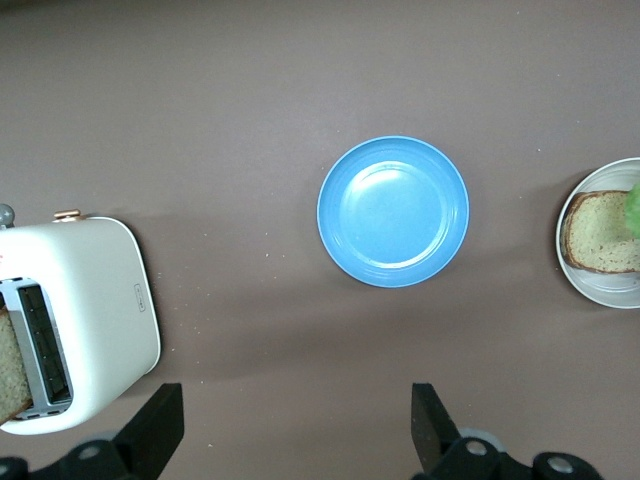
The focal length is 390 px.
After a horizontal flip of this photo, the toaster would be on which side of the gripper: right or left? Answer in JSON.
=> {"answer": "right"}
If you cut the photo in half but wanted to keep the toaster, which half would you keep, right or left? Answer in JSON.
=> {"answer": "left"}
